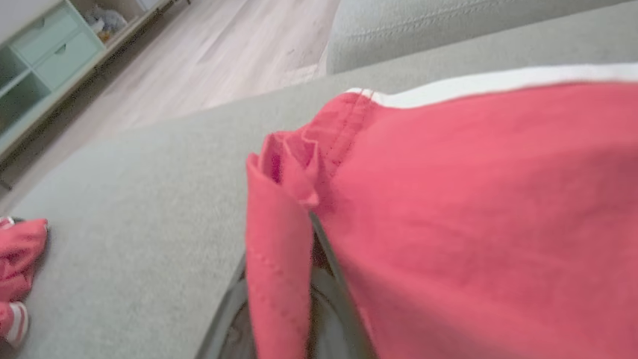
1. Depth to the spot at (4, 120), please. Answer in a sentence.
The distance from the camera to the spot at (4, 120) comes out to 1.72 metres.
2. Depth to the spot at (470, 131), please. Answer in a sentence.
The distance from the camera to the spot at (470, 131) comes out to 0.18 metres.
3. Depth to the spot at (205, 40), please. Answer in a sentence.
The distance from the camera to the spot at (205, 40) comes out to 1.93 metres.
4. Depth to the spot at (86, 39), please. Answer in a sentence.
The distance from the camera to the spot at (86, 39) comes out to 1.96 metres.
5. Depth to the spot at (472, 176), please. Answer in a sentence.
The distance from the camera to the spot at (472, 176) comes out to 0.16 metres.
6. Depth to the spot at (300, 27), please. Answer in a sentence.
The distance from the camera to the spot at (300, 27) comes out to 1.49 metres.
7. Please report the distance between the lens and the spot at (245, 69). Answer in a sentence.
In this image, the depth of the spot at (245, 69) is roughly 1.42 metres.
